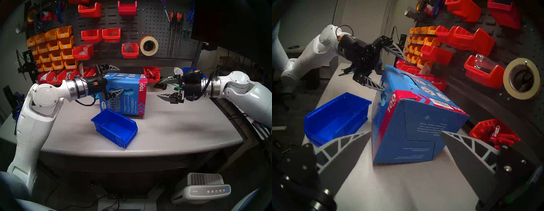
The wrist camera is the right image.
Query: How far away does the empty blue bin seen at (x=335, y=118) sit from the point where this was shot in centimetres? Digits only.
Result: 33.7
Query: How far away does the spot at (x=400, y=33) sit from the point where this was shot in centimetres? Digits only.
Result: 155.2
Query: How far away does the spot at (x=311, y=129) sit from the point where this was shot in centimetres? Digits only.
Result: 23.5
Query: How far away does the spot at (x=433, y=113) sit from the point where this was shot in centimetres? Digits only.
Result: 20.4
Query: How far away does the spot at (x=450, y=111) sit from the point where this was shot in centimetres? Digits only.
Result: 21.2
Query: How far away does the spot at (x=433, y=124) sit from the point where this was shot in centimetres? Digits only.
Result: 22.1
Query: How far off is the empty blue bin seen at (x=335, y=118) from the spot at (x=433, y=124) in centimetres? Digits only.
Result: 32.7
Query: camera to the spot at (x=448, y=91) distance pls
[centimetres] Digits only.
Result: 56.7
